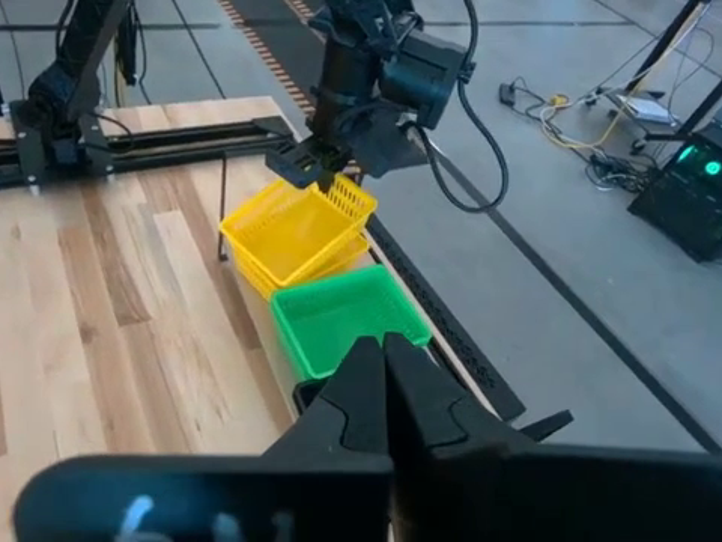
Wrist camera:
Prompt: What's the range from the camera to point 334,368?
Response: About 0.570 meters from the camera.

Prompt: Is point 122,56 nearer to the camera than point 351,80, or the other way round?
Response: Point 351,80 is closer to the camera.

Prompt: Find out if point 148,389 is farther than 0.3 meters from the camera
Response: yes

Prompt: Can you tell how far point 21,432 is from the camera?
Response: I'd say 0.478 meters.

